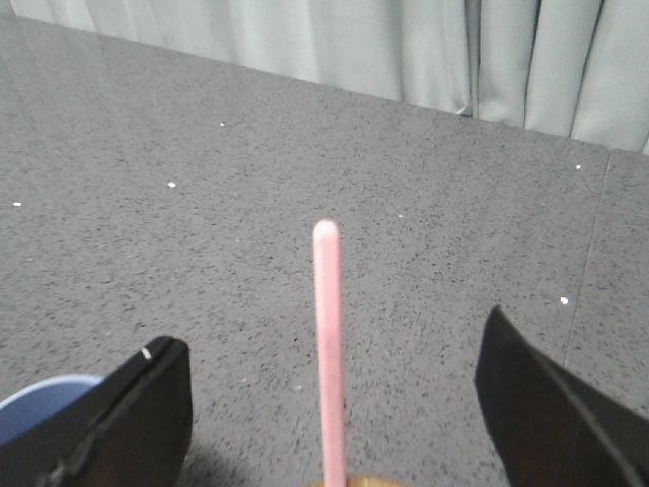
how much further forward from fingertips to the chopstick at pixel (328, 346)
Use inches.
1.4

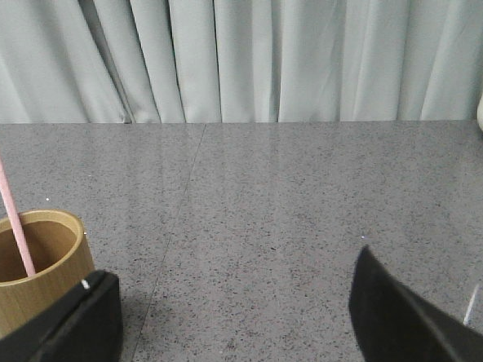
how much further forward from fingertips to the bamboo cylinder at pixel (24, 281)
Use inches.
4.7

